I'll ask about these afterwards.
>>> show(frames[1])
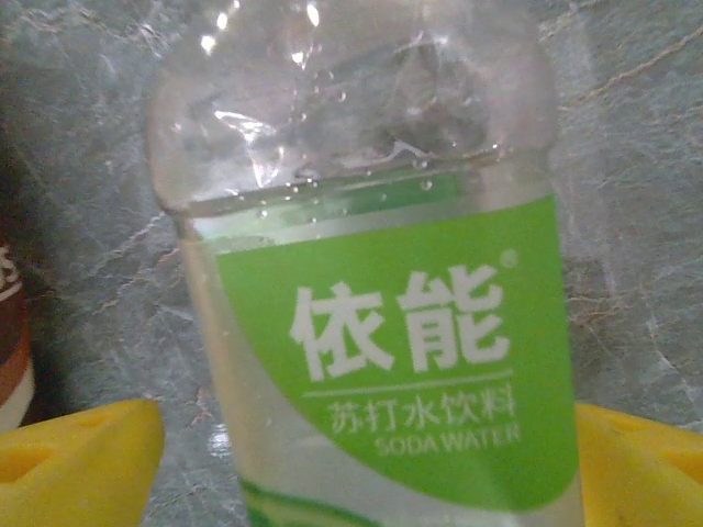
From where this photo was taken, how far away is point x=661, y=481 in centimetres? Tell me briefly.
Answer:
Somewhere near 6.2 cm.
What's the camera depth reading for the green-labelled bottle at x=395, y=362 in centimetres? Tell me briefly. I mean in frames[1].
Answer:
Estimated at 6.1 cm.
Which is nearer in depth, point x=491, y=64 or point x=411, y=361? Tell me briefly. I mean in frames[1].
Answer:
Closer: point x=411, y=361
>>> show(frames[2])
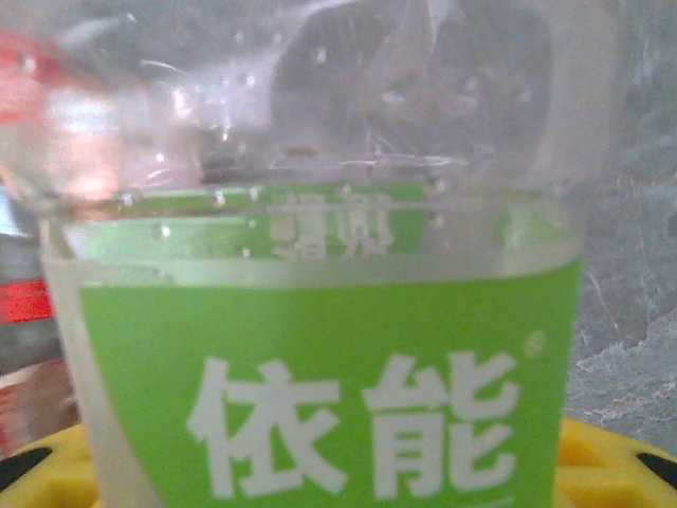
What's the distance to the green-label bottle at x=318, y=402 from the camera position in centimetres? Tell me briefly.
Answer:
4.7 cm or so.
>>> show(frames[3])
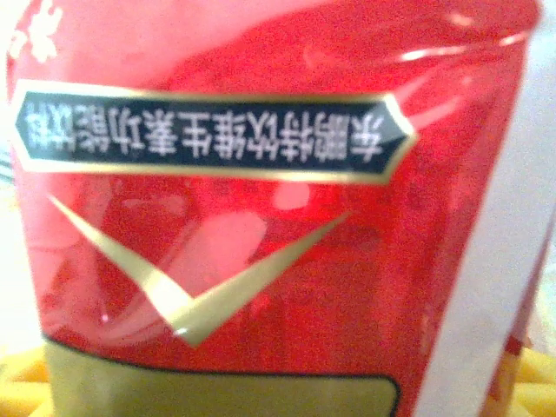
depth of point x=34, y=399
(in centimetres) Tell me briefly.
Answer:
Around 5.8 cm.
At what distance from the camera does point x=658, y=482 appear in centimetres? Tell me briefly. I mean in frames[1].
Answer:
Roughly 6.3 cm.
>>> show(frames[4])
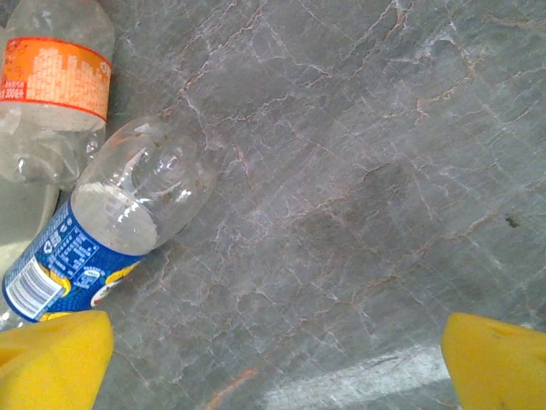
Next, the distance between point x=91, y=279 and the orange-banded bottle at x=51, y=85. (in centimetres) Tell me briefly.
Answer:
Close to 11.6 cm.
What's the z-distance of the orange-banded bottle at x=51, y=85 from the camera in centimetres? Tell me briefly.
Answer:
Looks like 19.4 cm.
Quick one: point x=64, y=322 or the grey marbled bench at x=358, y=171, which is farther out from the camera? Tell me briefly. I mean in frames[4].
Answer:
The grey marbled bench at x=358, y=171 is further.
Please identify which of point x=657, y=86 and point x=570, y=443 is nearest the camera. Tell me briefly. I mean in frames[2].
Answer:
It looks like point x=570, y=443 is nearer.
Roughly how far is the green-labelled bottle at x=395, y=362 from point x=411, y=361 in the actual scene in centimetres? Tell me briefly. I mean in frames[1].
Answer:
Close to 0.2 cm.
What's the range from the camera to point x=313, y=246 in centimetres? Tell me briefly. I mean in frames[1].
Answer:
It's roughly 6.0 cm from the lens.
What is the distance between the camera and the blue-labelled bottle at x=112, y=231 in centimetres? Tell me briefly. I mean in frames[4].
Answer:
The depth is 18.1 cm.
